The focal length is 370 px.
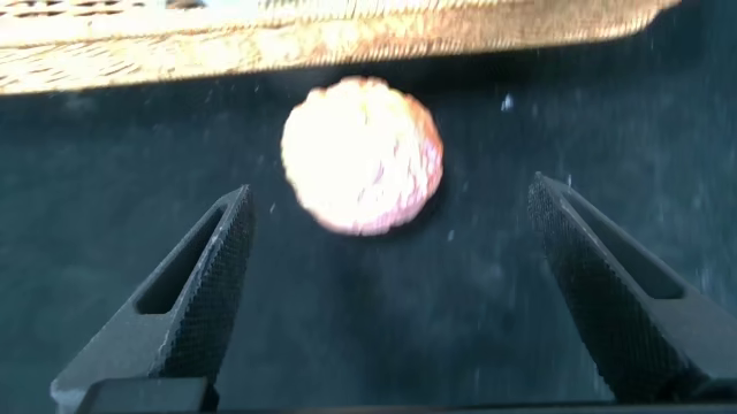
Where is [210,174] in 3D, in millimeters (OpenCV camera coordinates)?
(-85, -18, 209)

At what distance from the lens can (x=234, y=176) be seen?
8.26 inches

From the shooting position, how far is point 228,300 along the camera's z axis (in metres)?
0.099

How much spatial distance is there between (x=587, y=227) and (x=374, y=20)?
0.404 feet

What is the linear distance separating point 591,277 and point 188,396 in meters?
0.090

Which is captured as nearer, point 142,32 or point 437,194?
point 142,32

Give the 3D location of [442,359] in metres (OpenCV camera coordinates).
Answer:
(0.047, 0.089, 0.214)

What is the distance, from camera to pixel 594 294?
88mm

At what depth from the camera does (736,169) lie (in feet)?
0.690

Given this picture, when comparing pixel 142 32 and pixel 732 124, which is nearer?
pixel 142 32

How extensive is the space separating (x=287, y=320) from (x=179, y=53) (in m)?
0.150

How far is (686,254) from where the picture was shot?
8.38 inches

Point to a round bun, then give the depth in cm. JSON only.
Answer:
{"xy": [362, 155], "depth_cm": 15.8}

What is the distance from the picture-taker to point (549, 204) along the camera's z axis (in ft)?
0.343

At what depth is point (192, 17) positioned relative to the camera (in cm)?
13.9

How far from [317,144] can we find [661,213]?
0.657 ft

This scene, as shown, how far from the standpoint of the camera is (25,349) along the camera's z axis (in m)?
0.212

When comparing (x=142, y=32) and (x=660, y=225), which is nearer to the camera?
(x=142, y=32)
